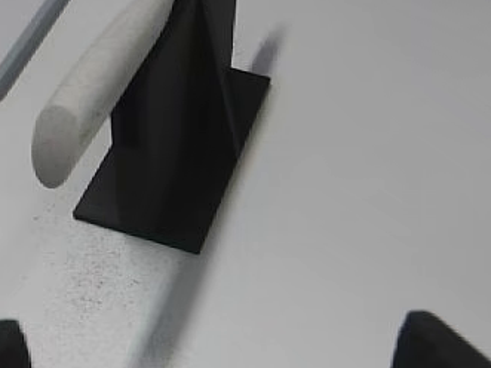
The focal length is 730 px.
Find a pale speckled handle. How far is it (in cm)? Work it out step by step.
Pixel: (94, 86)
Edges: (80, 58), (124, 87)
Size in the image = √((124 - 80)² + (87 - 58)²) = 53 px
Physical size ≈ 2.1 cm
Distance = focal length × physical size / size in the image = 730 × 2.1 / 53 = 28.9 cm
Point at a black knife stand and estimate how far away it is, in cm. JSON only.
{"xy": [186, 110], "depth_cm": 40.5}
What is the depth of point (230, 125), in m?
0.439
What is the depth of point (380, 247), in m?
0.422
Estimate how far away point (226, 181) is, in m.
0.441
